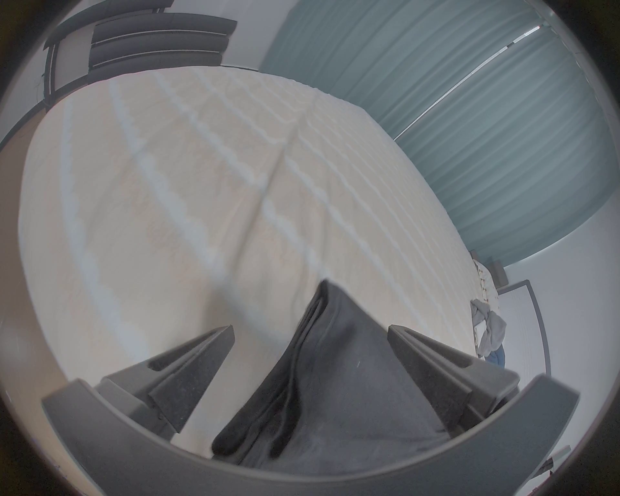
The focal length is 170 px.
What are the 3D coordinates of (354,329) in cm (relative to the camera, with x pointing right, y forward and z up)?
(4.1, 13.7, -7.3)

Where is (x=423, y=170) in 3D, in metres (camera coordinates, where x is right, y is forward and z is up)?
(0.953, 1.147, 0.644)

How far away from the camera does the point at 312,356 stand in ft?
0.362

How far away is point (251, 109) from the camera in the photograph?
0.206m

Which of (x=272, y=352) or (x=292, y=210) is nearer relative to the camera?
(x=272, y=352)

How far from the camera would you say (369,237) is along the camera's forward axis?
0.746ft

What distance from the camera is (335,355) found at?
11.9 centimetres

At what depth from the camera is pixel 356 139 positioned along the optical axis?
41.0 centimetres

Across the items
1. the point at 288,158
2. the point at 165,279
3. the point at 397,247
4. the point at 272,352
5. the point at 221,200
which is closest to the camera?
the point at 165,279

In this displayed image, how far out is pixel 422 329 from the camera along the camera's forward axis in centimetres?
21.9

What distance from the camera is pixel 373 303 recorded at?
7.05 inches

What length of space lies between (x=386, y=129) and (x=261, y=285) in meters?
1.551

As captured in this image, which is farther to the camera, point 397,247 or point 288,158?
point 397,247

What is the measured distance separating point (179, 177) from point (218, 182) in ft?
0.113

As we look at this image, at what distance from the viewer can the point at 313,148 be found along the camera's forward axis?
24.7cm

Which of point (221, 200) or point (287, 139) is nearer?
point (221, 200)

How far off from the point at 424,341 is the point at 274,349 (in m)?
0.094

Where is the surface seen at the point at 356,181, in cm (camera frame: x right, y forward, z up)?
(8.3, 27.8, 11.8)

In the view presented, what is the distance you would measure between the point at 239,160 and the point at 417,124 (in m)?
1.497

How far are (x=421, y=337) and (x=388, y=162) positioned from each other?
0.584 m

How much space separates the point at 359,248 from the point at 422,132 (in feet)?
4.745

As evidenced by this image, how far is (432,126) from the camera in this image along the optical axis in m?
0.913

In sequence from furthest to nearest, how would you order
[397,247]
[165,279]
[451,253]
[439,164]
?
[439,164], [451,253], [397,247], [165,279]
